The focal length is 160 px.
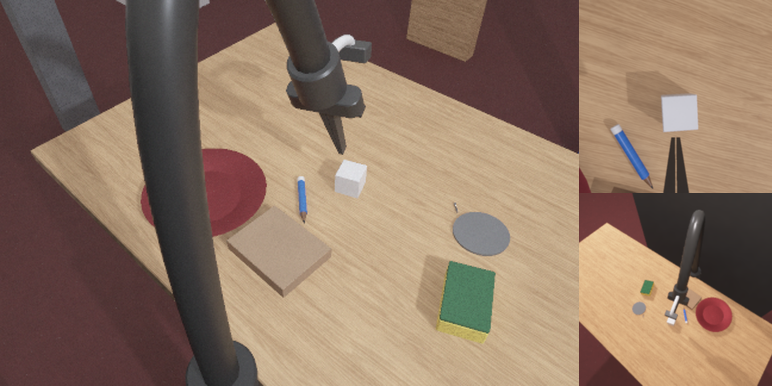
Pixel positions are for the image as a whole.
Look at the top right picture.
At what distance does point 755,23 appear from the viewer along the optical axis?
23.4 cm

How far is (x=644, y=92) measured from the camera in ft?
0.74

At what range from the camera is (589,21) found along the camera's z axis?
213 mm

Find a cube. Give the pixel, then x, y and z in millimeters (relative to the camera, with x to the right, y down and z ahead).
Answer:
(679,112), at (5, 19, 189)

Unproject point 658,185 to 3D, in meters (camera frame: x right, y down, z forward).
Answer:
(-0.024, 0.129, 0.235)

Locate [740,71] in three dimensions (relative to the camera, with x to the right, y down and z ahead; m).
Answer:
(0.094, -0.036, 0.236)

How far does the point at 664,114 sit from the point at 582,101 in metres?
0.12

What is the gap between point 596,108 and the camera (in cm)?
22.0

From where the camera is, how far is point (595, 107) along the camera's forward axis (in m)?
0.22

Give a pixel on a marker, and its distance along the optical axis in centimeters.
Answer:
[631, 153], 21.6 centimeters

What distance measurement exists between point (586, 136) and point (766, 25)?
11.82 inches

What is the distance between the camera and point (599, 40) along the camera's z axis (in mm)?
215

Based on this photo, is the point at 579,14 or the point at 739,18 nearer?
the point at 579,14

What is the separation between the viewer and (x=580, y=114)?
218 mm

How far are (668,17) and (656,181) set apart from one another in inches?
9.21

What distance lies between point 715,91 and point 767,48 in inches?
3.97

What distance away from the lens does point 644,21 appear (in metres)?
0.22
